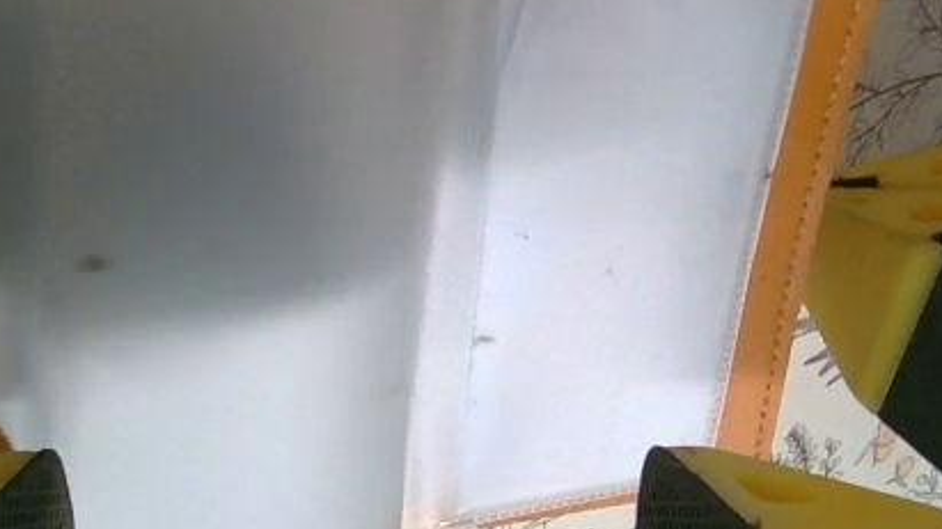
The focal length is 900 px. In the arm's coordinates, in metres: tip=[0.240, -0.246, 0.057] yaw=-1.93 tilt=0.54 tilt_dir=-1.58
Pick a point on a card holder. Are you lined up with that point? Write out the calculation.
Card holder: pixel (342, 248)
Where the gripper would land: (262, 391)
Gap right in the picture: about 0.011 m
Gap up in the picture: about 0.018 m
Picture right, in the arm's axes = (cos(yaw), sin(yaw)) = (cos(-1.93), sin(-1.93)) = (-0.352, -0.936)
Picture up, in the arm's axes = (-sin(yaw), cos(yaw)) = (0.936, -0.352)
Move = gap right * picture right + gap up * picture up = 0.011 * (-0.352, -0.936) + 0.018 * (0.936, -0.352) = (0.013, -0.017) m
New position = tip + move = (0.240, -0.246) + (0.013, -0.017) = (0.253, -0.263) m
Distance to move = sqrt(0.013^2 + (-0.017)^2) = 0.021 m
Lined up (within 0.02 m)? 0.021 >= 0.02, so no
